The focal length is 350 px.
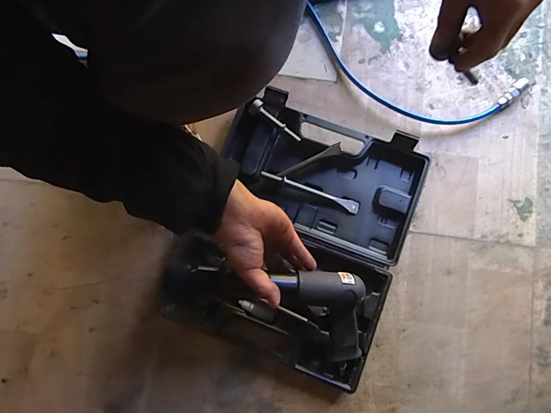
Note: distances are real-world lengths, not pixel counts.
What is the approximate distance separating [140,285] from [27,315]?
0.207m

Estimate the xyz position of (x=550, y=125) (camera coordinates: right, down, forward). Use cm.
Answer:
(48.2, -14.1, 62.0)

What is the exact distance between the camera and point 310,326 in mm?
539

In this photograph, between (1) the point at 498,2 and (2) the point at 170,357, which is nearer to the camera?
(1) the point at 498,2

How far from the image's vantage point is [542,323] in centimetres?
57.1

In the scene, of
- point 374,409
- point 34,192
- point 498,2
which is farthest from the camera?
point 34,192

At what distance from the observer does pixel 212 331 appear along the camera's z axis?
0.576 m

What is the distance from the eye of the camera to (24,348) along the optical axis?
1.978 feet

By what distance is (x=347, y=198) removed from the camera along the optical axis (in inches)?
23.59

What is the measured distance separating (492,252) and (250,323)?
41.7 centimetres

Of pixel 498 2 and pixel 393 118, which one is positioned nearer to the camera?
pixel 498 2

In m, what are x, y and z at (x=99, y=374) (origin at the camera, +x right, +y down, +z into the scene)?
(-0.298, 0.284, 0.597)

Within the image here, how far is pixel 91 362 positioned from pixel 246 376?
267 millimetres

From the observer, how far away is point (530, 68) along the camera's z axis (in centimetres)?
63.0

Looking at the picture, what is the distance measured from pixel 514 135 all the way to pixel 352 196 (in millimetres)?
305

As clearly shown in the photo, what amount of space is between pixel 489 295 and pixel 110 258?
0.635 metres

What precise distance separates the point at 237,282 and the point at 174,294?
0.158m

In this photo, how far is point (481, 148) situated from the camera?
2.004 feet

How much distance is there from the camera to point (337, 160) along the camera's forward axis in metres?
0.593

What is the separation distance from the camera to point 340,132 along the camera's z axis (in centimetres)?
60.2

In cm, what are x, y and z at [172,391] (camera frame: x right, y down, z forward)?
(-16.9, 30.3, 57.8)

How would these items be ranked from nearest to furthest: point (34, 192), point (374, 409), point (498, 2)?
point (498, 2) → point (374, 409) → point (34, 192)
